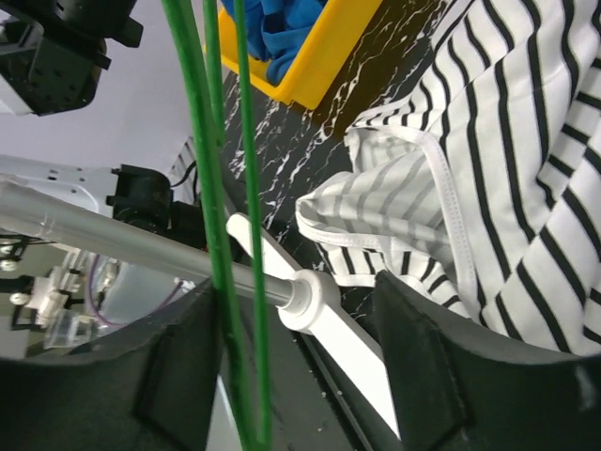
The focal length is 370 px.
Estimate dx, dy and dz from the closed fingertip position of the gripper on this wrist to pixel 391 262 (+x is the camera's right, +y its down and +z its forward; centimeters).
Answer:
(6.4, 0.4, 11.4)

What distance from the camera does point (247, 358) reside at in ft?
1.321

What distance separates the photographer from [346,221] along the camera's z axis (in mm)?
273

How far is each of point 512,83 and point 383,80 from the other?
17.7cm

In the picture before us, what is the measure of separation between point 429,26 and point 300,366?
347 millimetres

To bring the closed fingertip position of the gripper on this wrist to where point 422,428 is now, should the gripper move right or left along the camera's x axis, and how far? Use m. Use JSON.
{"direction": "right", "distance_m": 0.031}

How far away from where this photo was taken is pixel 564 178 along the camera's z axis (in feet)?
0.693

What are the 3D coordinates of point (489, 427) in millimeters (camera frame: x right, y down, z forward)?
(31, 33, 62)

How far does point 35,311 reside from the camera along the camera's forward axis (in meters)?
1.269

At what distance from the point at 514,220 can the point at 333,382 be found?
19.8 centimetres

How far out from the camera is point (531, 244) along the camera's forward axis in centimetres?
19.3

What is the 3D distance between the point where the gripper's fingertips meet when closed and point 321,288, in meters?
0.179

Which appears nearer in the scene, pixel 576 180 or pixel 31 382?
pixel 31 382

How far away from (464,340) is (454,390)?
11mm

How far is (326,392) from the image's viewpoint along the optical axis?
0.316m

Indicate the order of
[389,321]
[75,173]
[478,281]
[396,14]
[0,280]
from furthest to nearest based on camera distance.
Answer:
[0,280], [75,173], [396,14], [478,281], [389,321]

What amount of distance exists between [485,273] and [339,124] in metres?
0.249

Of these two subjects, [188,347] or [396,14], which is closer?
[188,347]

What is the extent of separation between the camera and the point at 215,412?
1.395ft

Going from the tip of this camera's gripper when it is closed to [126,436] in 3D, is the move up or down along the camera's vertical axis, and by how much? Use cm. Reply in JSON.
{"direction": "down", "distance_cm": 2.0}

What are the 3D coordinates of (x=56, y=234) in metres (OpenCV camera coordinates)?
(-0.139, 0.003, 0.204)

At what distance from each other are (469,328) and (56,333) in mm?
909

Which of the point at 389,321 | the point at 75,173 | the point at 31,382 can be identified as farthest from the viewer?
the point at 75,173

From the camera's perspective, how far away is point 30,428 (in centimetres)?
4.8

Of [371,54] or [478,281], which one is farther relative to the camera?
[371,54]

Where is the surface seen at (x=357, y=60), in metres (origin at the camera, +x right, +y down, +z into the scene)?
(0.061, -0.194, 0.420)

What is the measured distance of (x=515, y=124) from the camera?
21.1cm
